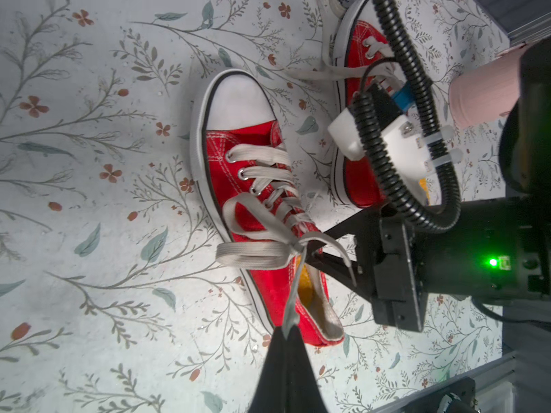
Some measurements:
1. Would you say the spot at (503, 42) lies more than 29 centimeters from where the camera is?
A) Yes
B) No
A
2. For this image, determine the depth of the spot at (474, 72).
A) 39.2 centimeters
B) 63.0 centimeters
A
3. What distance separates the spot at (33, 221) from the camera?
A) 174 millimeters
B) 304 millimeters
A
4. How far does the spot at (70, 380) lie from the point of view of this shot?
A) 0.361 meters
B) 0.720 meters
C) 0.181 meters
C
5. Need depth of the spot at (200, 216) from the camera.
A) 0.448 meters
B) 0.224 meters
B
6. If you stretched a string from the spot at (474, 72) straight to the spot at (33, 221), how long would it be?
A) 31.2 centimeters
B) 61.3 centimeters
B
